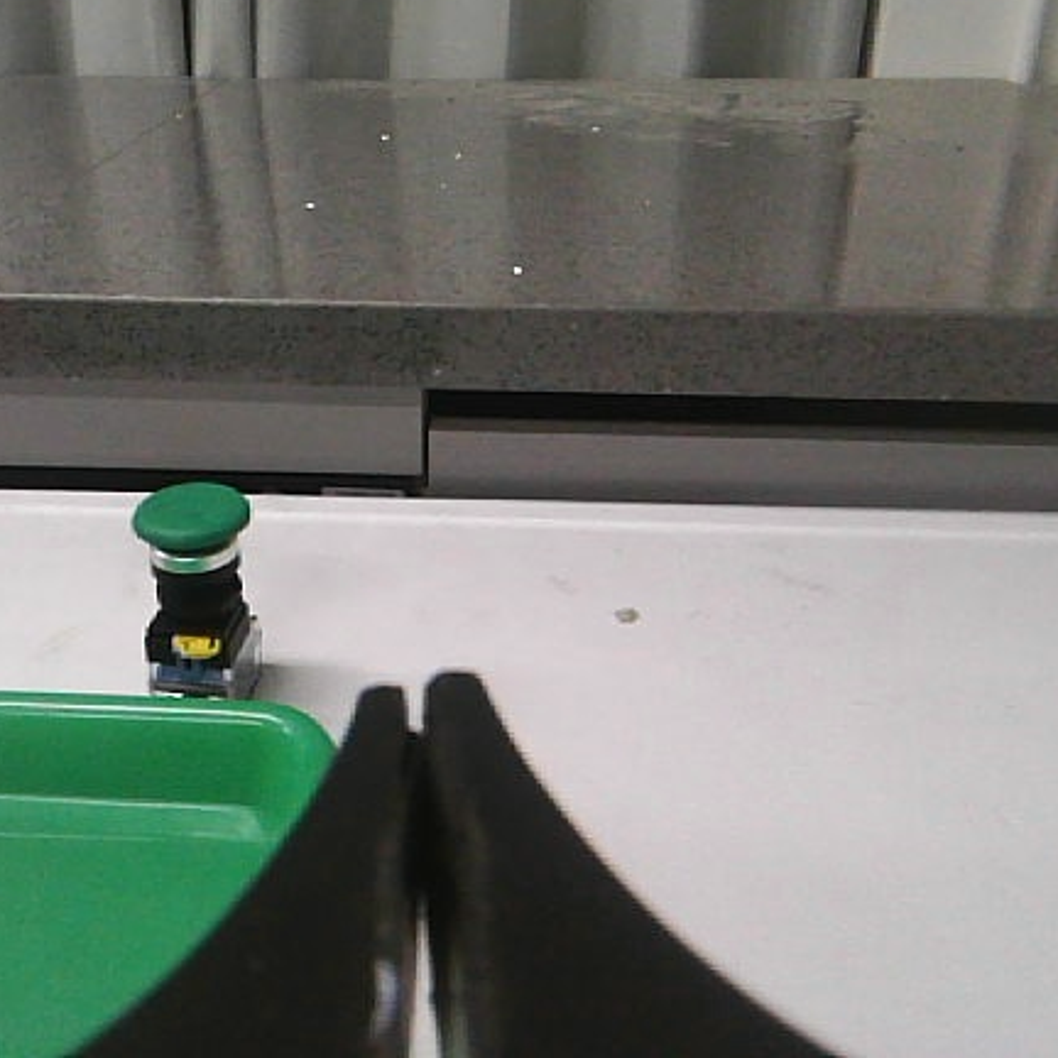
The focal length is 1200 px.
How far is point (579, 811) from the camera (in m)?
0.377
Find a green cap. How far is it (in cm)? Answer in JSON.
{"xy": [197, 517], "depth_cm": 38.8}
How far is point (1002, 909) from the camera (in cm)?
34.1
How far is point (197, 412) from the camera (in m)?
0.558
